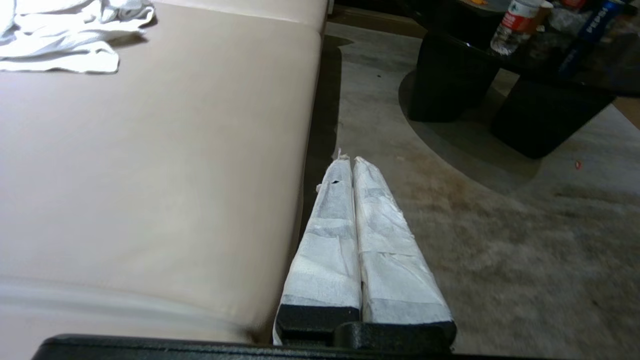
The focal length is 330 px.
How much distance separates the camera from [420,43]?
193.9cm

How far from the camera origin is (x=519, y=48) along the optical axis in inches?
36.33

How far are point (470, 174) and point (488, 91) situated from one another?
2.279 ft

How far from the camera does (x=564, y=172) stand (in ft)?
4.161

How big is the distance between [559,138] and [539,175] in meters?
0.149

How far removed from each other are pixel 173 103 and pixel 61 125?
0.148 meters

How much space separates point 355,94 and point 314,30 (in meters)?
0.645

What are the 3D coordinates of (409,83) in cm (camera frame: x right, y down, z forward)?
(44.2, -50.0, 158.4)

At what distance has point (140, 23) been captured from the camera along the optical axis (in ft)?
2.131

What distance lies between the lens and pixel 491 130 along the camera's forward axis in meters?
1.380

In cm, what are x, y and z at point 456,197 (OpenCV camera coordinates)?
(45.8, 4.0, 108.4)

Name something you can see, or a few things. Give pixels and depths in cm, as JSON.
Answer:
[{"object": "beige sofa", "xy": [150, 150], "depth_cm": 43.2}]

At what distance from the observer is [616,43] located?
1.045 m

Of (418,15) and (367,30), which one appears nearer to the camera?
(418,15)

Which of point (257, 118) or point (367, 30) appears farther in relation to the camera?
point (367, 30)

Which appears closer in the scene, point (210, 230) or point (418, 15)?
point (210, 230)

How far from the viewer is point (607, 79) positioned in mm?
862

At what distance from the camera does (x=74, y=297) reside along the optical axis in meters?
0.307
